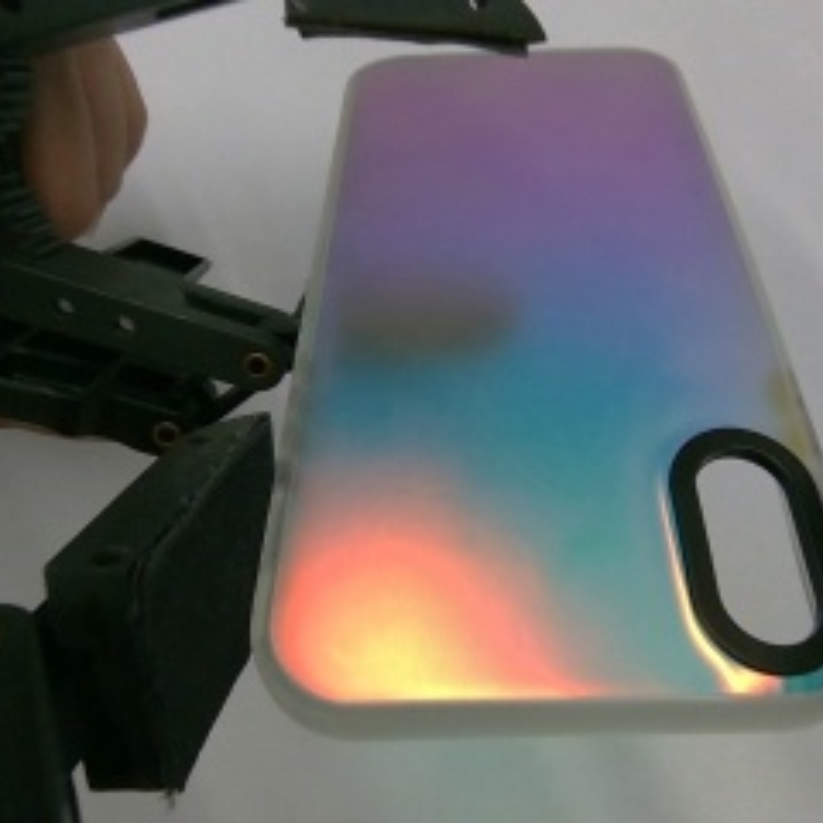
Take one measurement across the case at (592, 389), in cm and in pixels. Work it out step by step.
Actual size ≈ 6.6 cm
Opposite edges: (291, 396), (798, 385)
Size in pixels = sqrt((798 - 291)^2 + (396 - 385)^2) = 507 px
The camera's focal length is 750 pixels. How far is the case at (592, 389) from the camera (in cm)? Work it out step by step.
Depth = focal length * actual size / size in pixels = 750 * 6.6 / 507 = 9.8 cm
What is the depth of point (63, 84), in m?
0.145
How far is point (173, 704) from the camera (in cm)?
7.0
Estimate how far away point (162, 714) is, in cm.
6.8
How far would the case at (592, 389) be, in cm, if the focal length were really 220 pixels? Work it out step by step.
Depth = focal length * actual size / size in pixels = 220 * 6.6 / 507 = 2.9 cm
